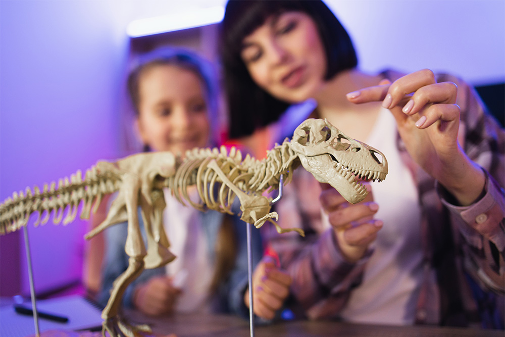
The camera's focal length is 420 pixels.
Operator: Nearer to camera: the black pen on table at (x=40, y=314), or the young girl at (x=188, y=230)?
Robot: Closer: the black pen on table
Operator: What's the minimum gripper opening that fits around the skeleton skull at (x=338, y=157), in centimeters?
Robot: About 5.7 centimeters across.
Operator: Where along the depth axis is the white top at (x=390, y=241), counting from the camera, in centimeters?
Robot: 71.7 centimeters.
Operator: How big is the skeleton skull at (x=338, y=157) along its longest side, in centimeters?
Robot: Maybe 10.8 centimeters.
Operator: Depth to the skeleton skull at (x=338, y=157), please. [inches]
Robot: Its depth is about 17.8 inches.
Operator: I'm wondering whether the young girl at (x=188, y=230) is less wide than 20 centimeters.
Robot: no
